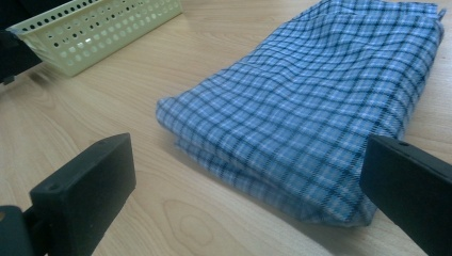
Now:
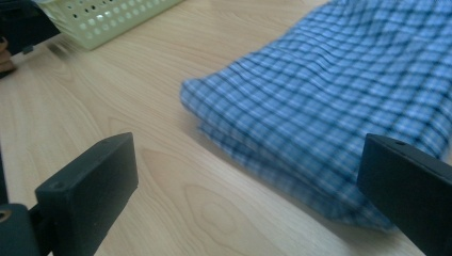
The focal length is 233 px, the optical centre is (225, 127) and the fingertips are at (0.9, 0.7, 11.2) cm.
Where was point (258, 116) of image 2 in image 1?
[228, 128]
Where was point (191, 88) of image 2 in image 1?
[165, 106]
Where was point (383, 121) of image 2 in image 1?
[339, 123]
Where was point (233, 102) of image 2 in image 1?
[205, 117]
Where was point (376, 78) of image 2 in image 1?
[334, 85]
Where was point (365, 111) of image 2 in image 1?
[323, 116]
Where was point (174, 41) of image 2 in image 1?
[153, 62]
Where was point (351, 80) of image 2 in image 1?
[313, 88]
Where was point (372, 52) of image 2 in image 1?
[331, 62]
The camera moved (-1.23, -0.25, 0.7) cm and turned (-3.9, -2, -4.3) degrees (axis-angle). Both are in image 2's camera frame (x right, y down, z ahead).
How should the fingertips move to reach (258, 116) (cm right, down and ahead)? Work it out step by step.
In image 1: (228, 128)
Lens distortion: small
Without the rotation = (228, 128) rotated by (3.9, 2, 4.3) degrees = (237, 113)
Disparity in x = 237 - 258 = -21 px
Pixels from centre = 237 - 225 = 12 px
Depth = (focal length * move right - pixels from centre * move ahead) / disparity = (233 * (-1.23) - 12 * 0.7) / (-21) = (-286.59 - 8.4) / (-21) = -294.99 / (-21) = 14.0 cm
Right of the camera = (x - centre x) * depth / focal length = (258 - 225) * 14.0 / 233 = 2.0 cm
Down from the camera = (y - centre y) * depth / focal length = (116 - 127) * 14.0 / 233 = -0.7 cm
From the fingertips = (right, down, depth) - fingertips = (2.0, -0.7, 14.0) - (0.9, 0.7, 11.2) = (1.1, -1.4, 2.8) cm
Between the fingers? no
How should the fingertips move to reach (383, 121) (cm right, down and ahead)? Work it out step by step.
In image 1: (339, 123)
Lens distortion: small
Without the rotation = (339, 123) rotated by (3.9, 2, 4.3) degrees = (350, 116)
Disparity in x = 350 - 383 = -33 px
Pixels from centre = 350 - 225 = 125 px
Depth = (focal length * move right - pixels from centre * move ahead) / disparity = (233 * (-1.23) - 125 * 0.7) / (-33) = (-286.59 - 87.5) / (-33) = -374.09 / (-33) = 11.3 cm
Right of the camera = (x - centre x) * depth / focal length = (383 - 225) * 11.3 / 233 = 7.7 cm
Down from the camera = (y - centre y) * depth / focal length = (121 - 127) * 11.3 / 233 = -0.3 cm
From the fingertips = (right, down, depth) - fingertips = (7.7, -0.3, 11.3) - (0.9, 0.7, 11.2) = (6.8, -1.0, 0.1) cm
Between the fingers? no
